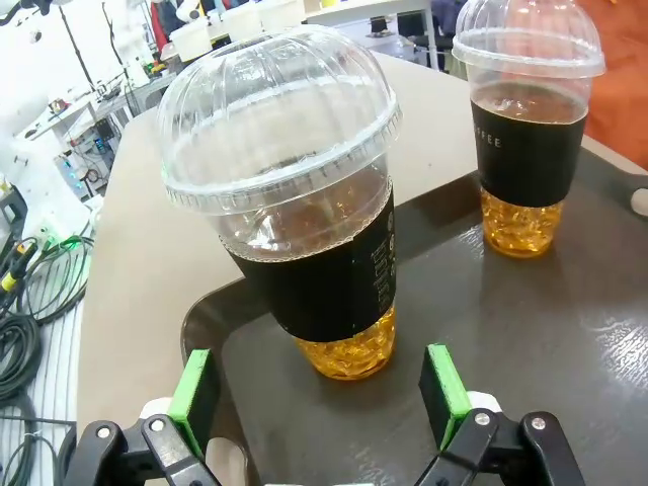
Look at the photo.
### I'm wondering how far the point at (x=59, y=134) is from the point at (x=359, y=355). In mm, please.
roughly 2570 mm

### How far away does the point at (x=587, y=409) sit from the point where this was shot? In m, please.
That's 0.156 m.

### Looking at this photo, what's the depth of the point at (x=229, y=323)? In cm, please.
Estimated at 25.5 cm.

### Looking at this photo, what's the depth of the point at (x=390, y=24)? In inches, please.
Roughly 176.5 in.

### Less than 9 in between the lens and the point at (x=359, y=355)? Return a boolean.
True

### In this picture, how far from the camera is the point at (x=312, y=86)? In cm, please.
9.9 cm from the camera.

